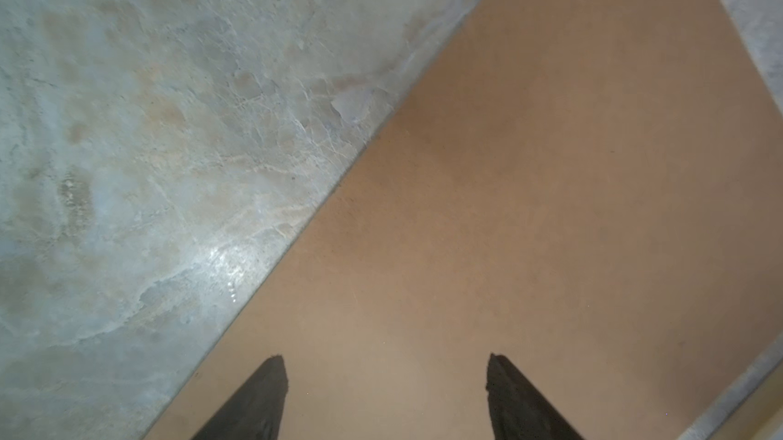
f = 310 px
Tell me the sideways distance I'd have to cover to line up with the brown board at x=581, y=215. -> right: 11 centimetres
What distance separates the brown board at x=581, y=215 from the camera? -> 17 centimetres
